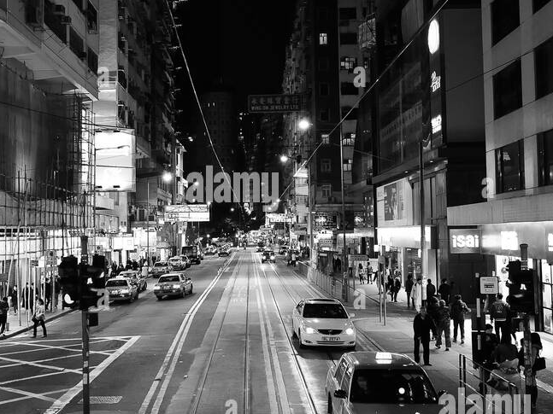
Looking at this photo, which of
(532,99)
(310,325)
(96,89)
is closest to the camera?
(310,325)

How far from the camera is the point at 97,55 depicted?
53952 mm

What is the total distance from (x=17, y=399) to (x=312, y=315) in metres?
9.72

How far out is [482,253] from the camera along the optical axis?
26913 mm

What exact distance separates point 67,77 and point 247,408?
31489 millimetres

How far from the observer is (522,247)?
1560 centimetres

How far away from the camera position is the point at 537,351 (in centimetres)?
1466

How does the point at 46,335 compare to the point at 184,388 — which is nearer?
the point at 184,388

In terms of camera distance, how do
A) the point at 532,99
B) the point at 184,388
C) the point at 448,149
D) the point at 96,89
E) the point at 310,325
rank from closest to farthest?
the point at 184,388 < the point at 310,325 < the point at 532,99 < the point at 448,149 < the point at 96,89

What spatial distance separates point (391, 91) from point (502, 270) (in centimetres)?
2235

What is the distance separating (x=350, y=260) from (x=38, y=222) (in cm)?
3531

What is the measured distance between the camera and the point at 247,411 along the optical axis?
43.0 ft

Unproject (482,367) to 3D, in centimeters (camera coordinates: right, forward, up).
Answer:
(429, 1347, -338)

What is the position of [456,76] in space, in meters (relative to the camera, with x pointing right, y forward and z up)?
(9.08, 33.07, 6.59)

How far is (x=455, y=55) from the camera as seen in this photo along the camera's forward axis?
33.2 meters

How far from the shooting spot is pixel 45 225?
3539 cm

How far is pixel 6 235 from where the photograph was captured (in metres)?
30.0

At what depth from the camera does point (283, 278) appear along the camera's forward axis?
177 feet

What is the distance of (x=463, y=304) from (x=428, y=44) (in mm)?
15176

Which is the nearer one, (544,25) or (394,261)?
(544,25)

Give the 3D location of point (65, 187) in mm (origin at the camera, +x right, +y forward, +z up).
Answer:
(-14161, 41552, 1300)

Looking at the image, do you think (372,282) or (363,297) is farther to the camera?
(372,282)

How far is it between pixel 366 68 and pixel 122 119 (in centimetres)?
2423
